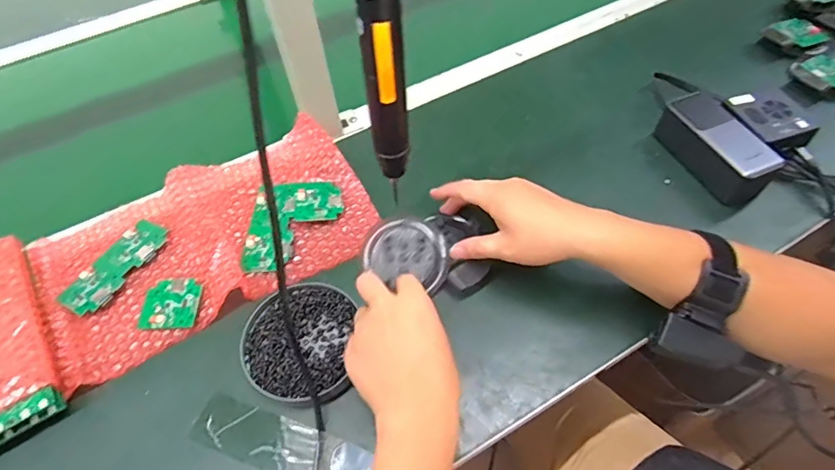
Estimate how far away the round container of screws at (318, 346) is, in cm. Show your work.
Opposite edges: (297, 283), (297, 407)
Actual span ≈ 11.7 cm
Span in the image = 407 - 283 = 124 px
Focal length ≈ 490 px
Distance from the camera = focal length * actual span / span in the image = 490 * 11.7 / 124 = 46.2 cm
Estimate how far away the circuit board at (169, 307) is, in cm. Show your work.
Opposite edges: (142, 305), (200, 305)
Actual span ≈ 5.9 cm
Span in the image = 200 - 142 = 58 px
Distance from the camera = focal length * actual span / span in the image = 490 * 5.9 / 58 = 49.8 cm
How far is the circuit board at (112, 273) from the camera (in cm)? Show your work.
Opposite edges: (70, 311), (158, 225)
Actual span ≈ 13.2 cm
Span in the image = sqrt((158 - 70)^2 + (311 - 225)^2) = 123 px
Distance from the camera = focal length * actual span / span in the image = 490 * 13.2 / 123 = 52.6 cm
